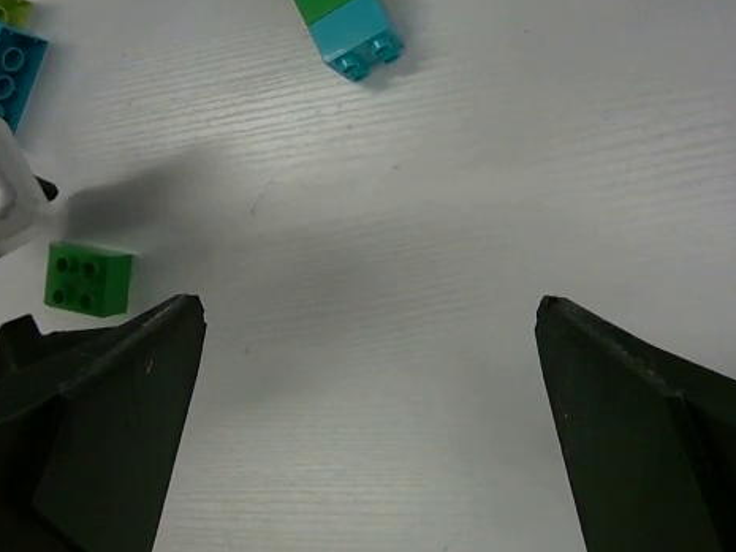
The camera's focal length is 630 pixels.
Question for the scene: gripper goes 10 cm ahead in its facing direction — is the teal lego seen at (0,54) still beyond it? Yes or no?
yes
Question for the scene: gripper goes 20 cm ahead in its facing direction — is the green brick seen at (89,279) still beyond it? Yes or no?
no
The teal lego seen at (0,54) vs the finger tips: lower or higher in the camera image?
The teal lego seen at (0,54) is higher in the camera image.
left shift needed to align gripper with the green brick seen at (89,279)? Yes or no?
yes
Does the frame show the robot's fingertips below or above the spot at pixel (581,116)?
In the frame, the robot's fingertips are below the spot at pixel (581,116).
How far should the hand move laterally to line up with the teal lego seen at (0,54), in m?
About 0.19 m to the left.
